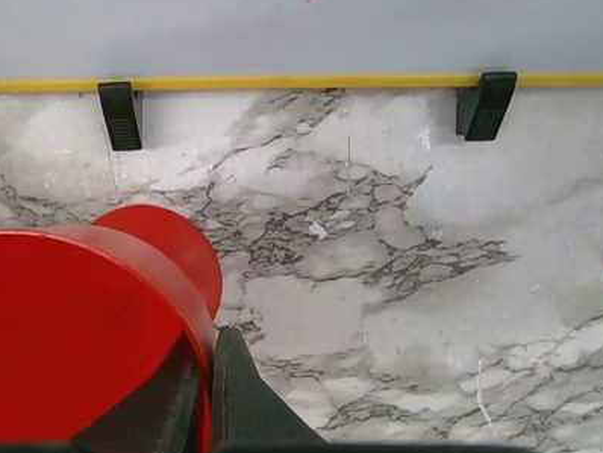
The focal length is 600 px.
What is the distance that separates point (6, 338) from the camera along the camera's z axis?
0.150 meters

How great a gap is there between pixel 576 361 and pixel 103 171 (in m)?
0.242

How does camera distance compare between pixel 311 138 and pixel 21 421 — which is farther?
pixel 311 138

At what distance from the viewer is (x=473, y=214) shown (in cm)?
28.3

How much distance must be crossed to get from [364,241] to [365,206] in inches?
0.64

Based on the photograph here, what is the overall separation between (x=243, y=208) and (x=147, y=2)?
0.101 meters

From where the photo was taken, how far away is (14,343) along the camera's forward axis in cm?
15.1

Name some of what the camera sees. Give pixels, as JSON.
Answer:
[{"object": "red wine glass", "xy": [9, 341]}]

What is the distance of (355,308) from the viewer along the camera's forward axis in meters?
0.286

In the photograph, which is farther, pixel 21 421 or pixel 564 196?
pixel 564 196

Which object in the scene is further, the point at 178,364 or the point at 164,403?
the point at 178,364

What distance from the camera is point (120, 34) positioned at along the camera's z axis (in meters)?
0.221

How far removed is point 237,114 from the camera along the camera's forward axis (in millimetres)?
272

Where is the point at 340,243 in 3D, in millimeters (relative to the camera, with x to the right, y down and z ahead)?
(17, 8, 281)

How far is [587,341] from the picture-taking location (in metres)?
0.293

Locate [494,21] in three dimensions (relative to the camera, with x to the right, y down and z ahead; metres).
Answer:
(0.069, -0.073, 0.225)

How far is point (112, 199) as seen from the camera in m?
0.273

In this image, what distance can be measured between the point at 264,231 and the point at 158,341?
124mm
